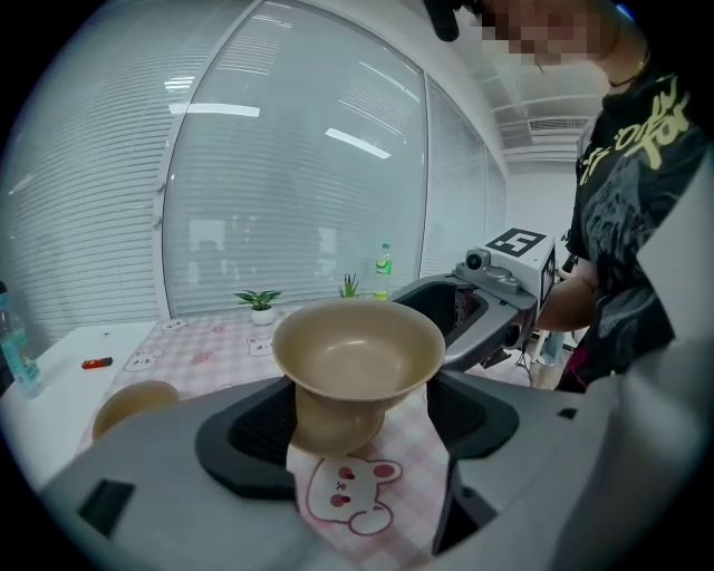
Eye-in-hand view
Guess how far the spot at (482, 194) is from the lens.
1.327m
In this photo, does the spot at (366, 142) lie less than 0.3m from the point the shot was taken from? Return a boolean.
False
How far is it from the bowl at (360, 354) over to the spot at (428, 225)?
0.956m
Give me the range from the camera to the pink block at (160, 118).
The camera can't see the pink block from here.
